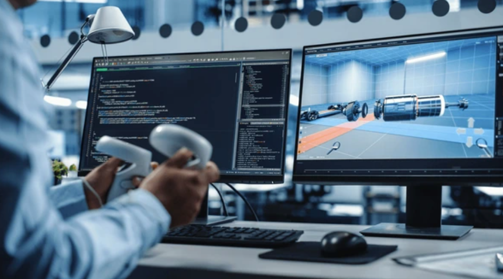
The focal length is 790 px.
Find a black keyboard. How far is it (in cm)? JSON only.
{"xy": [231, 237], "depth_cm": 180.0}
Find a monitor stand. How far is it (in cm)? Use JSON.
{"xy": [420, 218], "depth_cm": 203.3}
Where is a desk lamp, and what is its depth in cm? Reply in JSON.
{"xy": [97, 34], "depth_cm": 243.6}
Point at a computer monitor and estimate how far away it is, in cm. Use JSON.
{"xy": [196, 106], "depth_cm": 220.2}
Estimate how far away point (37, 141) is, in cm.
127.4
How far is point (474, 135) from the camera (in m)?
1.899
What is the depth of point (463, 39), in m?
1.953
